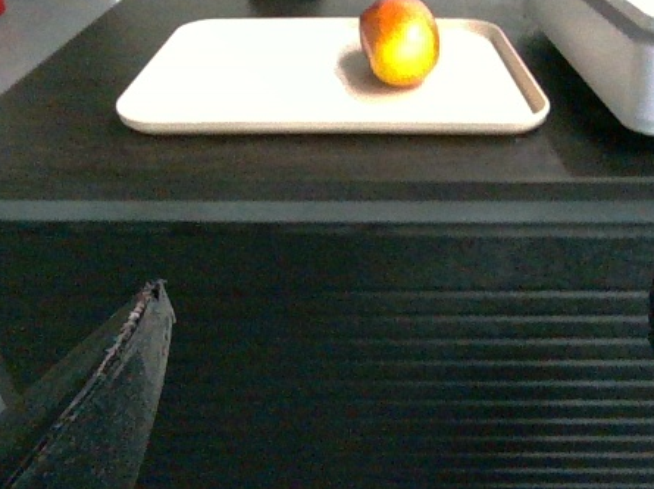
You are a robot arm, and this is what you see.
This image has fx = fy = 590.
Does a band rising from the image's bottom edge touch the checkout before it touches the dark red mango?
yes
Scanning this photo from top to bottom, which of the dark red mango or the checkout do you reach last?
the checkout
